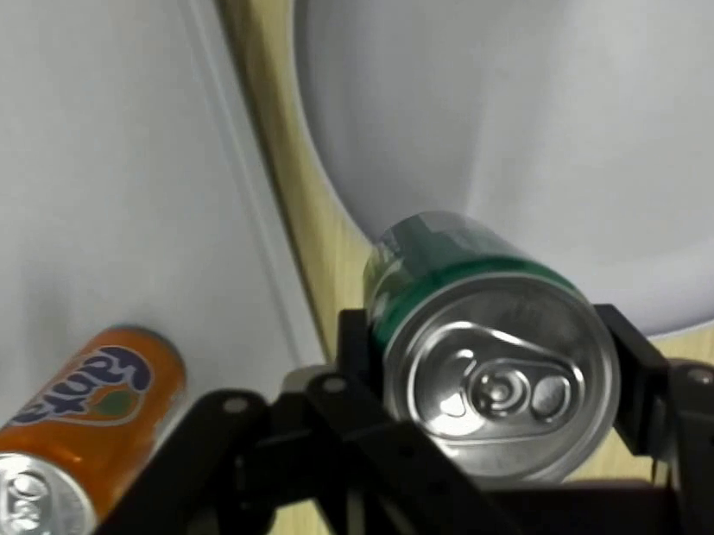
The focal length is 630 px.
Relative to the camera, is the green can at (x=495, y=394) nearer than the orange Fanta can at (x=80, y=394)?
yes

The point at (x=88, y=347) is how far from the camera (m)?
0.307 metres or so.

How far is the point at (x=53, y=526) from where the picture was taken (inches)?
Close to 9.3 inches.

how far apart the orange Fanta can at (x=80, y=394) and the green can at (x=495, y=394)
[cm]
approx 19.2 centimetres

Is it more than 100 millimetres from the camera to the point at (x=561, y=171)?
yes

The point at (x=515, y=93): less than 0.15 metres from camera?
no

